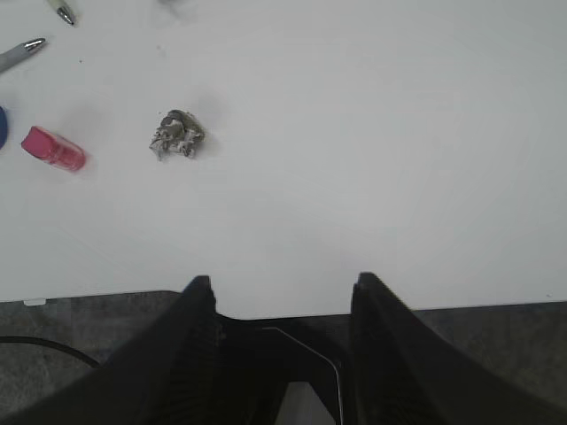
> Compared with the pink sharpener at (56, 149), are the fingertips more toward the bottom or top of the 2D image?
Bottom
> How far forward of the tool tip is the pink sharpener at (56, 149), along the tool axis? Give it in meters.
0.204 meters
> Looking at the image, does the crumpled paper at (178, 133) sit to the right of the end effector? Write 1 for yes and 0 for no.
0
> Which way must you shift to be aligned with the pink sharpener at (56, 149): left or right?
Left
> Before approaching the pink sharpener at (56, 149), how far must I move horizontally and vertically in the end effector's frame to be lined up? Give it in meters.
Left: 0.157 meters and down: 0.026 meters
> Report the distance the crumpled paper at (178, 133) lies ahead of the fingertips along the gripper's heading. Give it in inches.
8.0 inches
